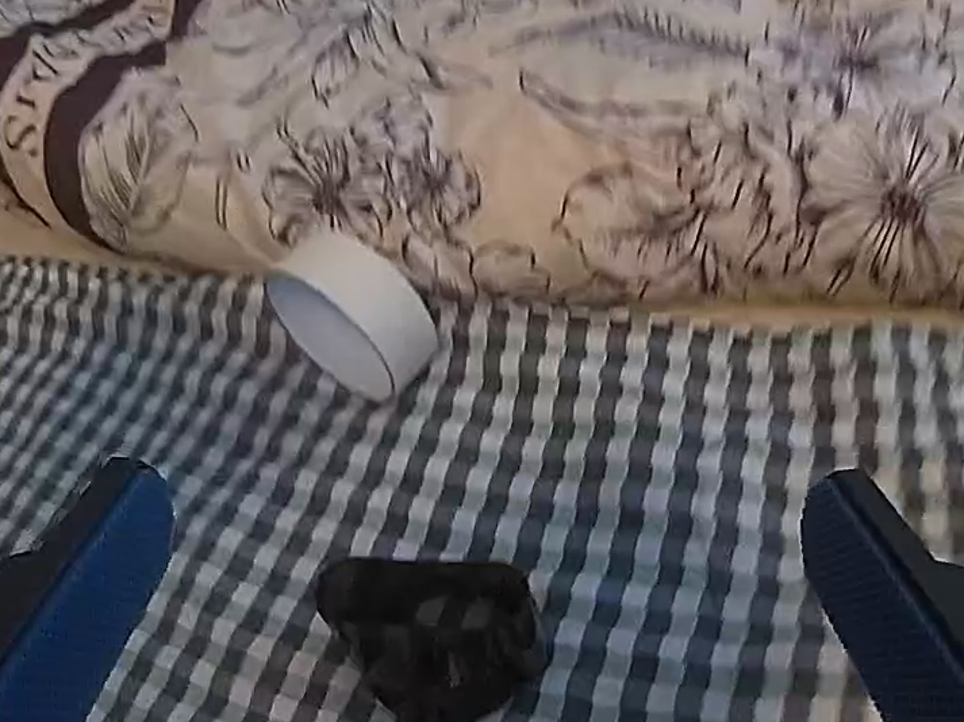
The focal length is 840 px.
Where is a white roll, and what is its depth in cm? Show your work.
Location: (337, 296)
Edges: (292, 252), (416, 375)
Apparent size = √((416 - 292)² + (375 - 252)²) = 175 px
Real size ≈ 7.5 cm
Depth = focal length · real size / apparent size = 840 · 7.5 / 175 = 36.0 cm
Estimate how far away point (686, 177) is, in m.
0.361
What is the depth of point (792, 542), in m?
0.283
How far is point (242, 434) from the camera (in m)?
0.374
